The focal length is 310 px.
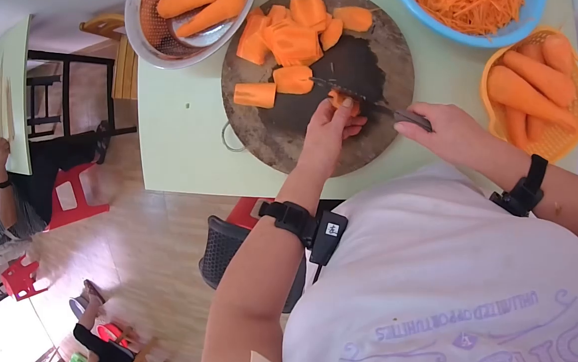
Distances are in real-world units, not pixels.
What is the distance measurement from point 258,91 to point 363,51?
0.196m

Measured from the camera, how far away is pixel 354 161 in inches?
20.48

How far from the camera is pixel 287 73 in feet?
1.645

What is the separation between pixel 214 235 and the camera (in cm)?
98.5

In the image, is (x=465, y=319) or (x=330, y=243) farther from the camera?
(x=330, y=243)

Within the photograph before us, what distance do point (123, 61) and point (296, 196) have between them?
1.173 meters

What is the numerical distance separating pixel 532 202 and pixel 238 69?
1.664ft

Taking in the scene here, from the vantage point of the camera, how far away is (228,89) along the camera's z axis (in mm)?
540

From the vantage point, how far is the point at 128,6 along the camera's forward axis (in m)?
0.490

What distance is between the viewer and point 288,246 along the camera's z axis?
35.2cm

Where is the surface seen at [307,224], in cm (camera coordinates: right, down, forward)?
(2.3, 5.5, 38.1)

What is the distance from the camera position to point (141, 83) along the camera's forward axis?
2.047ft

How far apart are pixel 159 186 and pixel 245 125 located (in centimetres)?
32.9

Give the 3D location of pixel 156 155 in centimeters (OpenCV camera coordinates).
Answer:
(-31.4, -5.1, 67.1)

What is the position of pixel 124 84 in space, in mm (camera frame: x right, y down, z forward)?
(-735, -386, 1151)

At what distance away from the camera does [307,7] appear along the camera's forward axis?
0.462 m

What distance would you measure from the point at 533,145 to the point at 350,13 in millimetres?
432

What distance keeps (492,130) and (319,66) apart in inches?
12.25

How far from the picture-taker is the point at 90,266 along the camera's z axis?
175.1cm
